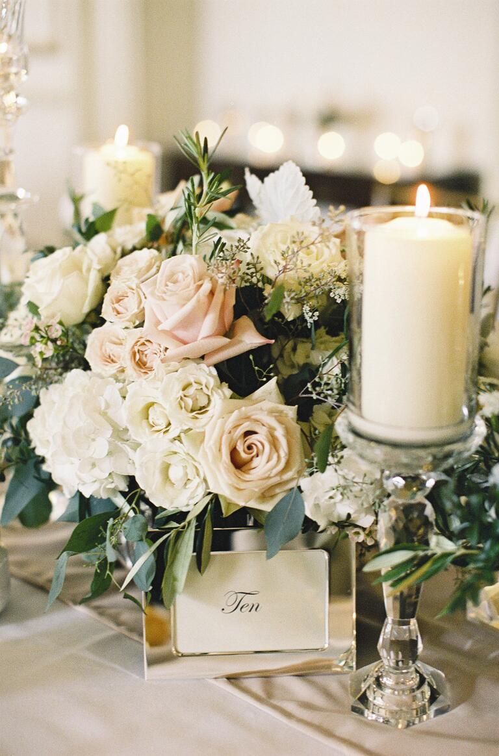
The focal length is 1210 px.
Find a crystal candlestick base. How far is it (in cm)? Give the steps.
Pixel: (399, 632)
Edge pixels: (397, 726), (408, 447)
Span in the image = sqrt((408 - 397)**2 + (726 - 447)**2) = 279 px
Real span ~ 17.9 cm
Depth = focal length * real span / span in the image = 1210 * 17.9 / 279 = 77.6 cm
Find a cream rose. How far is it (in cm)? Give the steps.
Pixel: (253, 450)
Edge pixels: (244, 506), (273, 378)
Span in the image = sqrt((273 - 244)**2 + (506 - 378)**2) = 131 px
Real span ~ 8.3 cm
Depth = focal length * real span / span in the image = 1210 * 8.3 / 131 = 76.7 cm
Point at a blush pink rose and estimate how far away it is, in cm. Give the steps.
Pixel: (195, 314)
Edge pixels: (153, 277), (240, 353)
Span in the image = sqrt((240 - 153)**2 + (353 - 277)**2) = 116 px
Real span ~ 7.5 cm
Depth = focal length * real span / span in the image = 1210 * 7.5 / 116 = 78.2 cm
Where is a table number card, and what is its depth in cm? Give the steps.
Pixel: (253, 604)
Edge pixels: (173, 620), (327, 590)
Span in the image = sqrt((327 - 173)**2 + (620 - 590)**2) = 157 px
Real span ~ 10.7 cm
Depth = focal length * real span / span in the image = 1210 * 10.7 / 157 = 82.5 cm
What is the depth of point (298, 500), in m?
0.787
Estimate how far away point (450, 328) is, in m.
0.696
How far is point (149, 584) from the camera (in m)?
0.804
